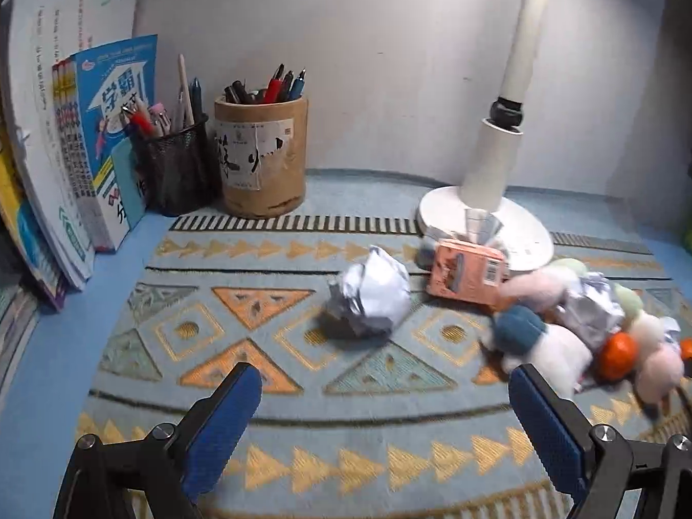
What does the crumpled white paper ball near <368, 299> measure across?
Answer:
~6.8 cm
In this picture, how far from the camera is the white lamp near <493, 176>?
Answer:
~31.8 cm
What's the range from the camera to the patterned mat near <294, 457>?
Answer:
~15.1 cm
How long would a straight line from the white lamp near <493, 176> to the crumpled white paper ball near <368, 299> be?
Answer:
~22.0 cm
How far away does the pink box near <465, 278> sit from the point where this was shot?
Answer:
~24.1 cm
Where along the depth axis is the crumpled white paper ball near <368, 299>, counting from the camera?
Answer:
~19.3 cm
